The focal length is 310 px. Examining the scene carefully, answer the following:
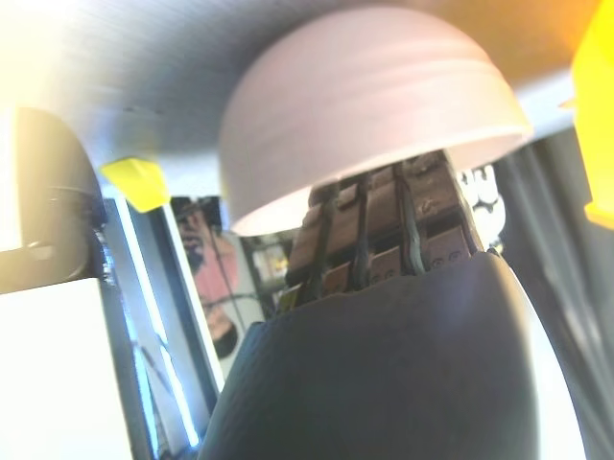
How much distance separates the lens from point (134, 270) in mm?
455

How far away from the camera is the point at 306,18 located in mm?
132

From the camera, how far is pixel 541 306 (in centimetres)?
78.6
